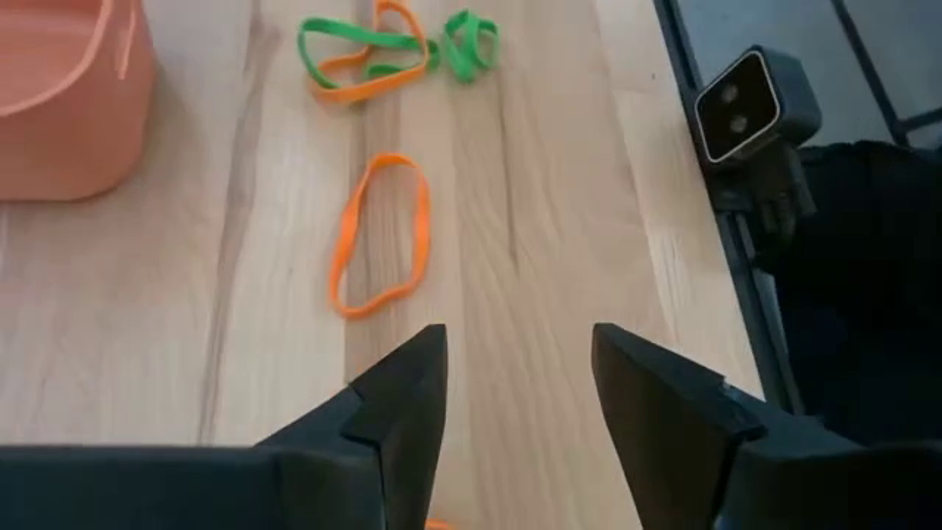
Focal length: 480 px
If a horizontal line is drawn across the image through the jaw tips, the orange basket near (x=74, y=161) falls above it.
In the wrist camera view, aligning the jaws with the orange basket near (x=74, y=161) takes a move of 0.138 m left and 0.037 m up.
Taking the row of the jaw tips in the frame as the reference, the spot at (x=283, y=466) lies below it.
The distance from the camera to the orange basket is 0.150 m.
